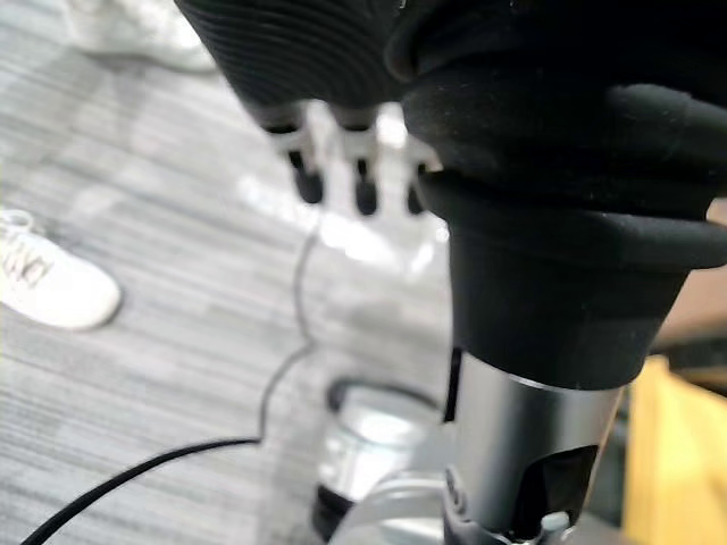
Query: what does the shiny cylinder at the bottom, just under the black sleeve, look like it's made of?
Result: Silver-coloured metal
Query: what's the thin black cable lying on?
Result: The black cable is lying on the grey streaked floor.
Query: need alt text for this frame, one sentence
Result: Close-up of a robot's black-sleeved metal arm and dark fingertips above a grey floor, with a cable and white shoes in view.
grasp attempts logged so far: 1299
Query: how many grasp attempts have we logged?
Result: 1299 grasp attempts
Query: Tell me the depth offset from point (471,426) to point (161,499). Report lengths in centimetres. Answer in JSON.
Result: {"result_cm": 35.5}
